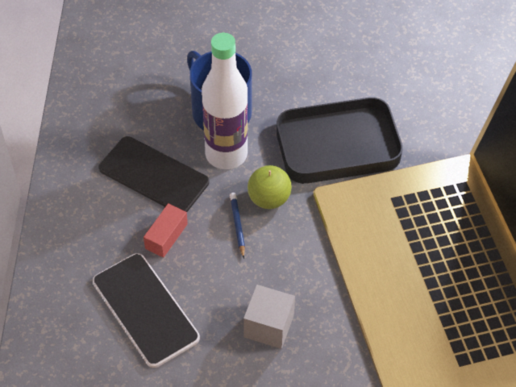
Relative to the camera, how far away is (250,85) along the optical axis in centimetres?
153.7

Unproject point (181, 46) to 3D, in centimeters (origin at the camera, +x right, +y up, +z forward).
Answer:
(-11.7, 22.5, 167.9)

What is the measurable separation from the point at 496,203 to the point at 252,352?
1.299ft

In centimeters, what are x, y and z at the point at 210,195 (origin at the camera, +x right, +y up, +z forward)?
(-6.5, -0.3, 152.1)

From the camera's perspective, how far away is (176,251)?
1.47 metres

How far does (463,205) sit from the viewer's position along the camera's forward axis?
1.50 meters

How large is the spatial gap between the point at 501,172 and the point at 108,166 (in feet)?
1.77

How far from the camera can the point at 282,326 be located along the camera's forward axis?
4.425 ft

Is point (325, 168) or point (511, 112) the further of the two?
point (325, 168)

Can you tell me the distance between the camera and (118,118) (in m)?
1.60

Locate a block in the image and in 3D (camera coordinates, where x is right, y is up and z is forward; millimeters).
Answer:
(165, 230), at (-122, -50, 1452)

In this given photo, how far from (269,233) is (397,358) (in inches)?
9.82

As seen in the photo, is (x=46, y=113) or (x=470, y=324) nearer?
(x=470, y=324)

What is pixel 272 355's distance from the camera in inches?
54.40

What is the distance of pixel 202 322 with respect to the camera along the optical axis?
4.621ft

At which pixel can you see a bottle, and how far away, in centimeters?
[225,107], 143.4 centimeters

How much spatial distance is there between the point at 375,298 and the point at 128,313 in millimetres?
318

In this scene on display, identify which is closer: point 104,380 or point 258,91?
point 104,380

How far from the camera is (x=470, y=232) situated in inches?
58.03
